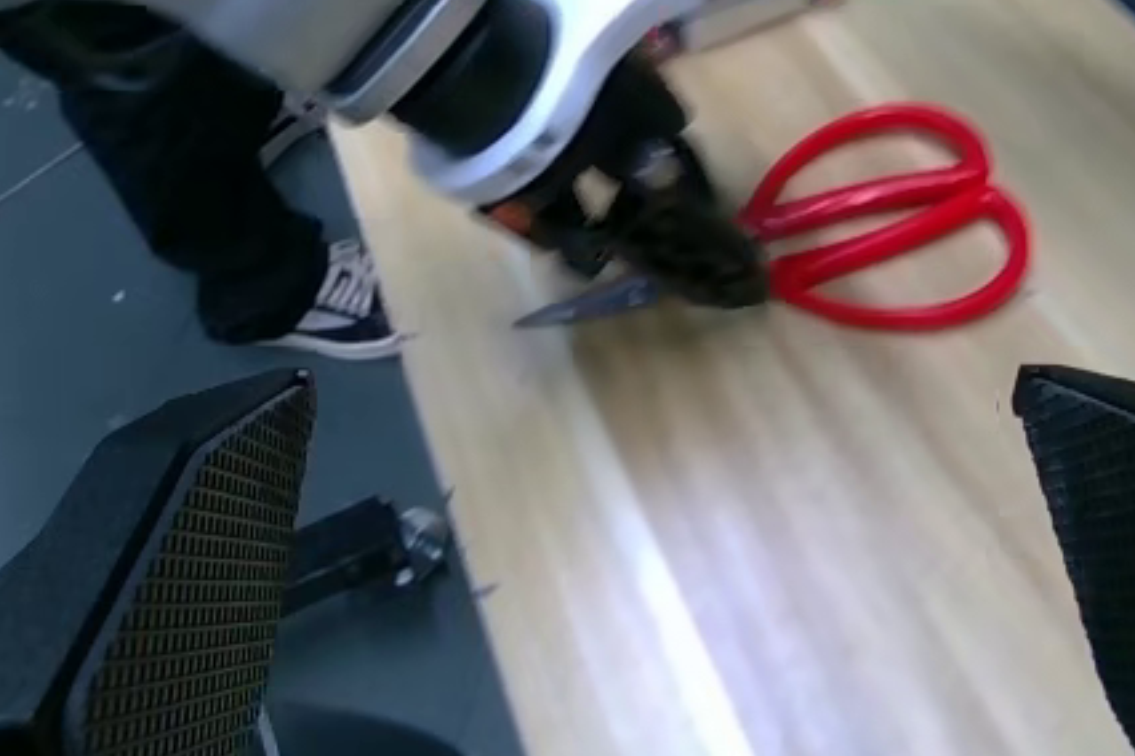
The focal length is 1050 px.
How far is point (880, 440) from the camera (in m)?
0.30
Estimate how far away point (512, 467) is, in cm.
31.6
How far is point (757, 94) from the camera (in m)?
0.39
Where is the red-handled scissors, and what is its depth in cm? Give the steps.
Pixel: (949, 198)
Edge pixels: (771, 277), (992, 183)
Span in pixels = √((992 − 771)² + (277 − 183)²) = 240 px
Real span ≈ 7.6 cm
Distance = focal length × real span ÷ span in pixels = 1050 × 7.6 ÷ 240 = 33.2 cm
